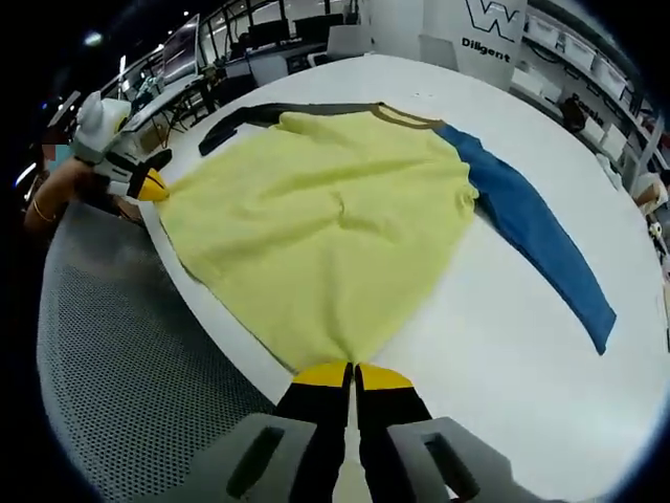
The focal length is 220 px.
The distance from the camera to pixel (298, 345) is 6.0in.
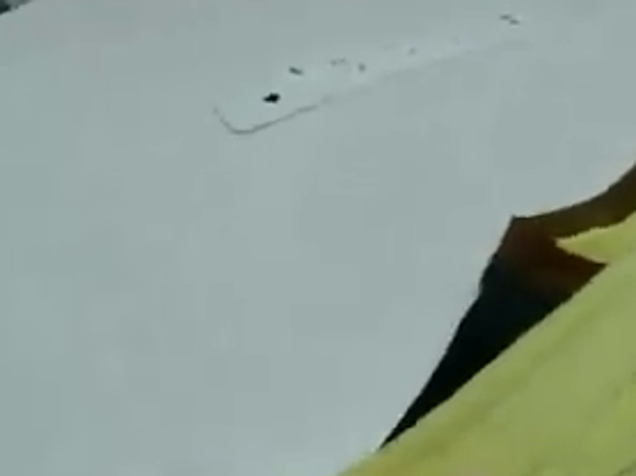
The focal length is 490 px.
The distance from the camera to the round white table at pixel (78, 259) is 8.2in.
